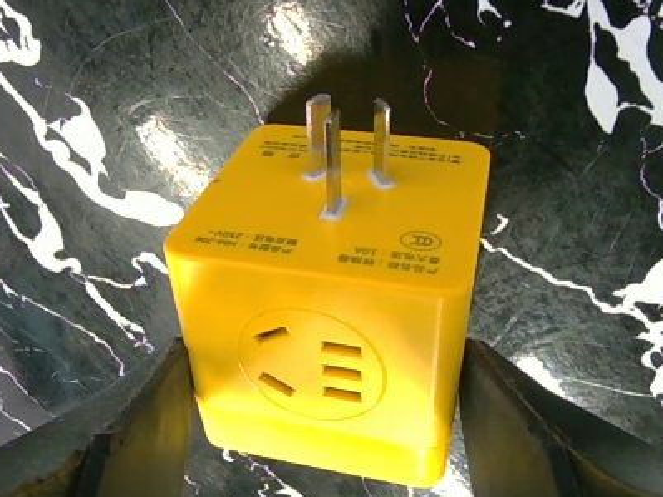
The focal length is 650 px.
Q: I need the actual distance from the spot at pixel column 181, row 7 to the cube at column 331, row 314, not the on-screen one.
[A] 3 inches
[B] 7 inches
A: A
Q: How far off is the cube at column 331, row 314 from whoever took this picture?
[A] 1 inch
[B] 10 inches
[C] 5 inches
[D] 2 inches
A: C
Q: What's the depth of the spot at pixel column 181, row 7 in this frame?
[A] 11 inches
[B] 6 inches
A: B
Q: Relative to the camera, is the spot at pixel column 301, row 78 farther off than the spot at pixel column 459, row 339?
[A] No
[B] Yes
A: B
